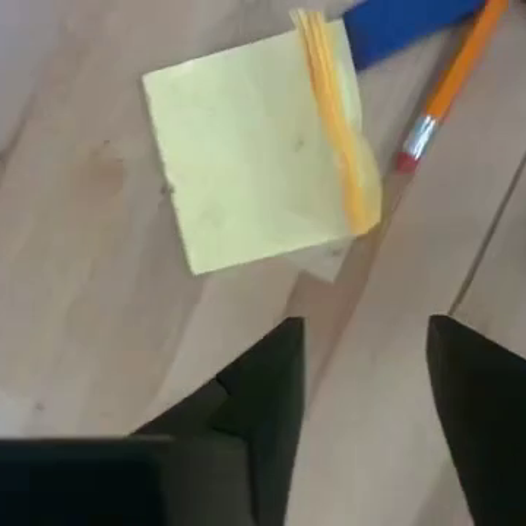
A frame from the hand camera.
- sideways move to the orange pencil: right by 4 cm
- up/down move to align with the orange pencil (tool frame): up by 7 cm
